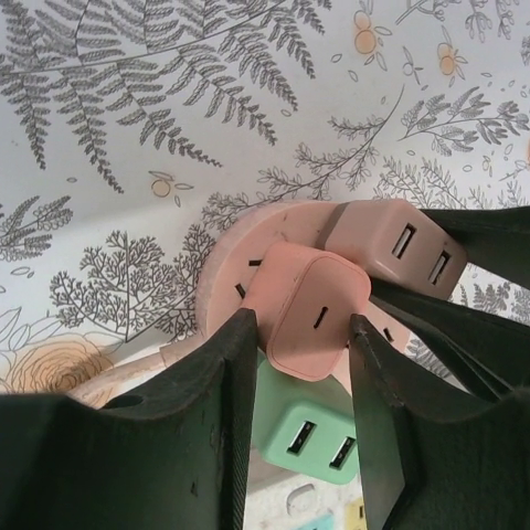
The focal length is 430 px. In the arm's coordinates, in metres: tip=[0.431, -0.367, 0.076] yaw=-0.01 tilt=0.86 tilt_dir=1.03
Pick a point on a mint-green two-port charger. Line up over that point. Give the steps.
Mint-green two-port charger: at (304, 433)
Where the gripper would land: (301, 320)
Gap right in the picture ≈ -0.005 m
Gap up in the picture ≈ -0.037 m
Picture right, in the arm's axes = (cos(yaw), sin(yaw)) = (cos(-0.01), sin(-0.01)) = (1.000, -0.010)
Picture up, in the arm's axes = (-sin(yaw), cos(yaw)) = (0.010, 1.000)
Move = gap right × picture right + gap up × picture up = -0.005 × (1.000, -0.010) + (-0.037) × (0.010, 1.000) = (-0.005, -0.037) m
Target = tip + move = (0.431, -0.367) + (-0.005, -0.037) = (0.426, -0.404) m
Distance to move = √((-0.005)² + (-0.037)²) = 0.037 m
Already lined up (within 0.02 m)? 0.037 ≥ 0.02, so no
